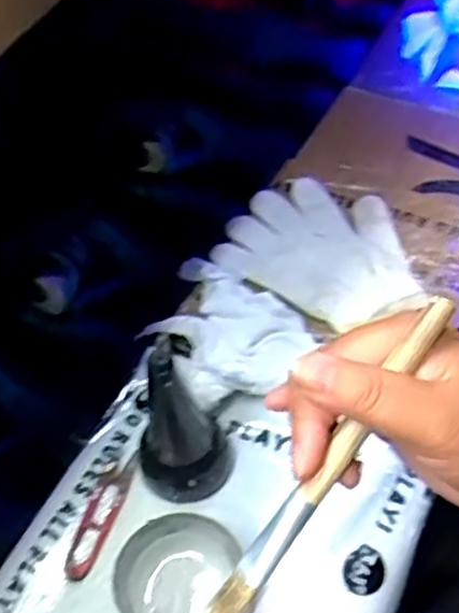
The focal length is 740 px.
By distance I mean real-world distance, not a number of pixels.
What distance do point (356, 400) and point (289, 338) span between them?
0.346 m

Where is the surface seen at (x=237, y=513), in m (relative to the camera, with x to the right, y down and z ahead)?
(0.006, 0.153, 0.535)

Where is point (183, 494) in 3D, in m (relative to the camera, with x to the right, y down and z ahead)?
(-0.033, 0.135, 0.520)

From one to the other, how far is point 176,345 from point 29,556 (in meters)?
0.202

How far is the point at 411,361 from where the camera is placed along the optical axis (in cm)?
27.3

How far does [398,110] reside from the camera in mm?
792

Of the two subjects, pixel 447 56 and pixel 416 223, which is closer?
pixel 416 223

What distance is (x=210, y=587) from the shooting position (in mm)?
468

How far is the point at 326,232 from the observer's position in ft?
2.242

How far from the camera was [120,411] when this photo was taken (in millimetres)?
583

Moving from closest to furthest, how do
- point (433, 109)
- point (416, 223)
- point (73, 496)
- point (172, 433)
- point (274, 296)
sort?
point (172, 433) → point (73, 496) → point (274, 296) → point (416, 223) → point (433, 109)

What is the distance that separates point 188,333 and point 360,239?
7.18 inches

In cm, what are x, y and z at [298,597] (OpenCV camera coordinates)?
(4.6, 19.5, 48.1)

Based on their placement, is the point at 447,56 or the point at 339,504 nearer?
the point at 339,504

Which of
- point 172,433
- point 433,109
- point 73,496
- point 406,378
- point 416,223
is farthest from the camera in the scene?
point 433,109

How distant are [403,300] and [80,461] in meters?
0.299

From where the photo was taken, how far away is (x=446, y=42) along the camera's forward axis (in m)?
0.858

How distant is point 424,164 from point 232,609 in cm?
56.3

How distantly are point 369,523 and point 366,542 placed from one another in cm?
1.4

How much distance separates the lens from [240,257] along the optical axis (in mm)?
677

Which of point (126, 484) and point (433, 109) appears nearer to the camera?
point (126, 484)

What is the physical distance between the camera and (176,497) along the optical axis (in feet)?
1.721

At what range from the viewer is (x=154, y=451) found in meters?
0.519
